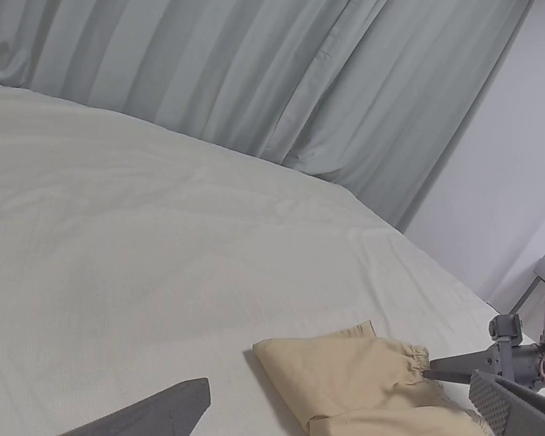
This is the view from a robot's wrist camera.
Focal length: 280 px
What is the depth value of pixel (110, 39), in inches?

32.2 inches

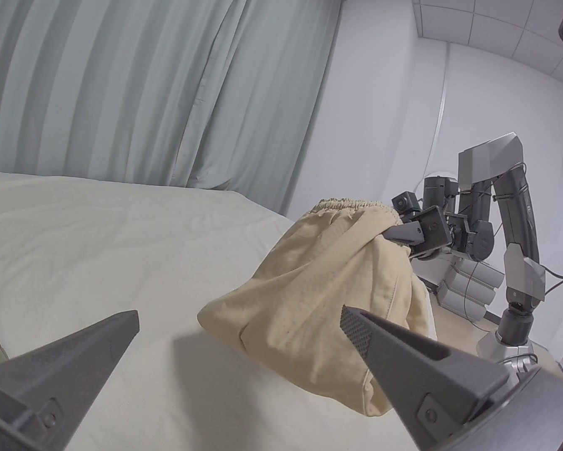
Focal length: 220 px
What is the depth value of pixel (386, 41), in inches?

67.3 inches

